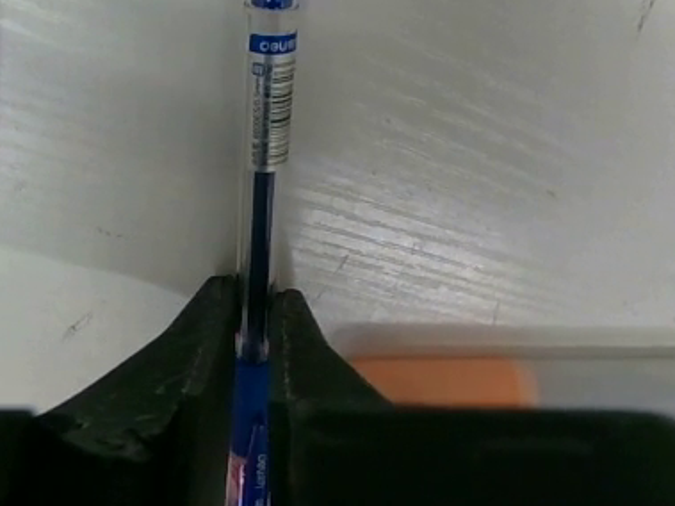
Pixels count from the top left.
The z-distance from the camera to the surface at (214,59) is 0.120 metres.
The z-distance from the camera to the surface at (241,383) is 0.155 metres.
The z-distance from the camera to the surface at (472,348) is 0.171 metres.
